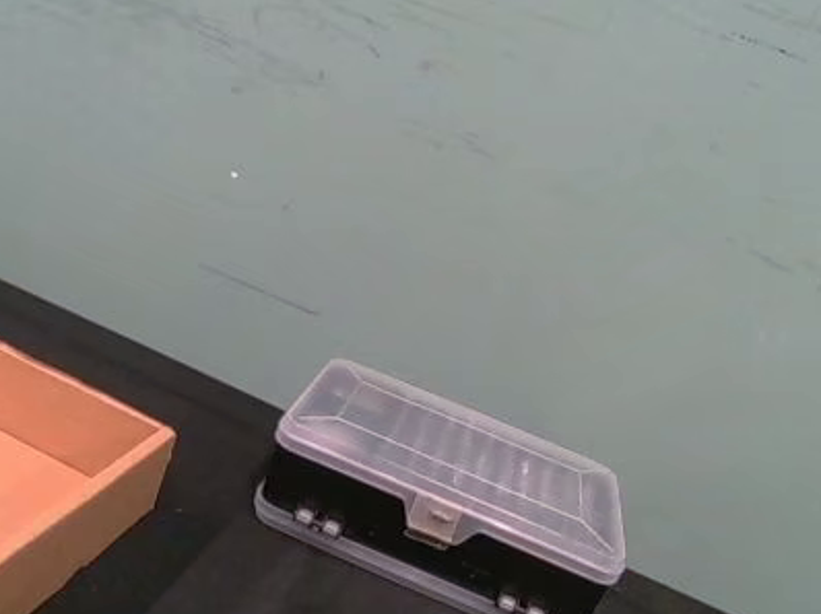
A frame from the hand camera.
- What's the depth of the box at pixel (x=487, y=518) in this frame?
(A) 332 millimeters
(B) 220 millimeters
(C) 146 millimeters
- A
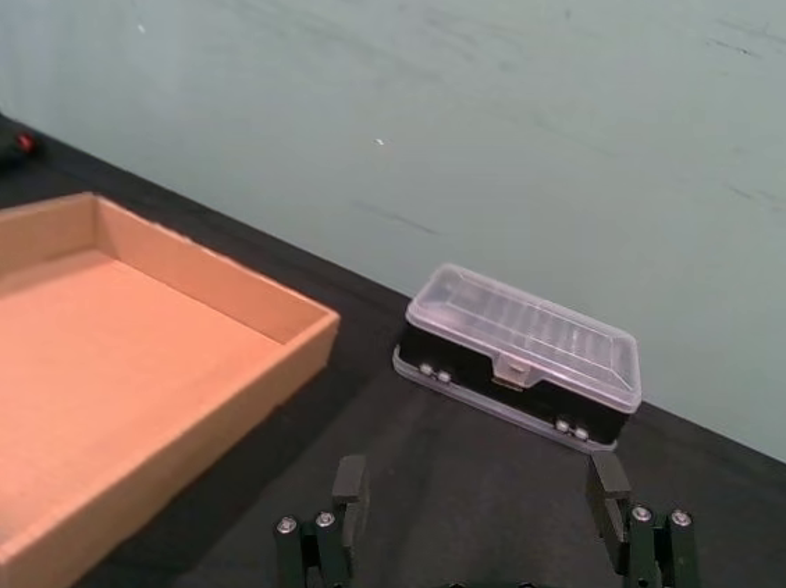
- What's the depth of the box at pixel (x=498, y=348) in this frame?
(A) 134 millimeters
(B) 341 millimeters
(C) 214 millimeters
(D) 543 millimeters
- B
